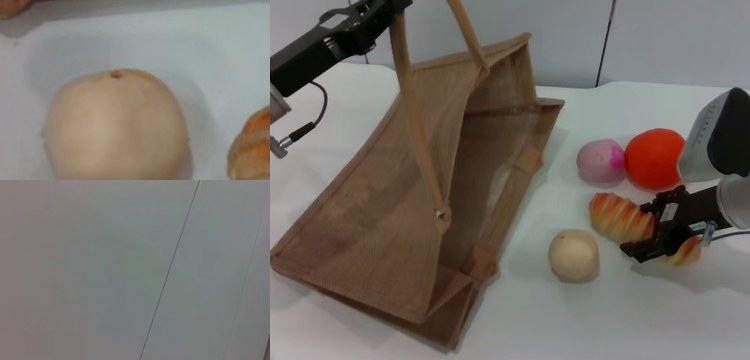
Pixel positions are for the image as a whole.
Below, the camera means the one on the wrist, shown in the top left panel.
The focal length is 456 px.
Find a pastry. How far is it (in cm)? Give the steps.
Position in the image: (116, 138)
Edge pixels: (49, 161), (184, 116)
Span in pixels = sqrt((184 - 49)^2 + (161 - 116)^2) = 142 px
Actual span: about 6.1 cm
Depth = focal length * actual span / span in pixels = 456 * 6.1 / 142 = 19.6 cm
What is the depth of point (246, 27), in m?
0.269
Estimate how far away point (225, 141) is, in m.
0.236
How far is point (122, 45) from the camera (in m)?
0.264
